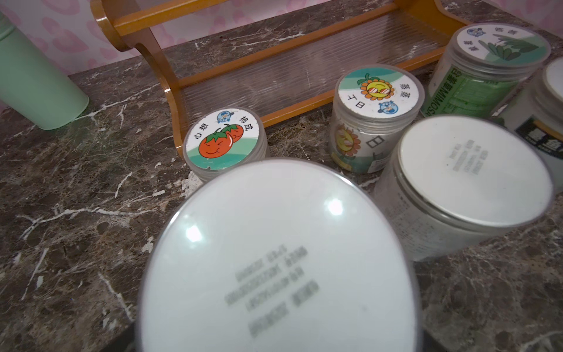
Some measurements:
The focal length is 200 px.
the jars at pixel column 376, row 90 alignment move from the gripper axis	4 inches right, 3 inches up
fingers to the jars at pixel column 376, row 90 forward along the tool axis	6 inches
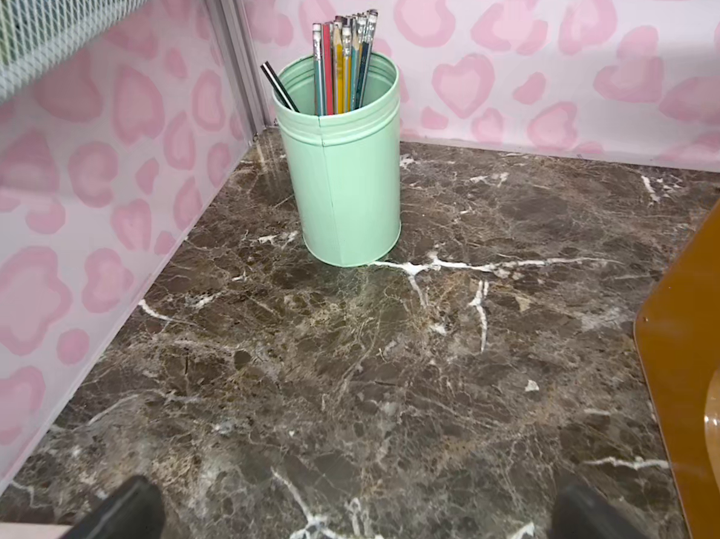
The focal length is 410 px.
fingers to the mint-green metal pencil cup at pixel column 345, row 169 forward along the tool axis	10 inches
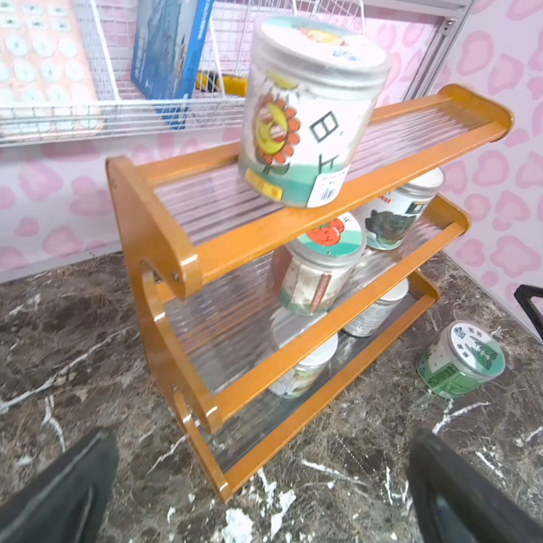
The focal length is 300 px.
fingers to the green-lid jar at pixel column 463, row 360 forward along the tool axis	10 inches
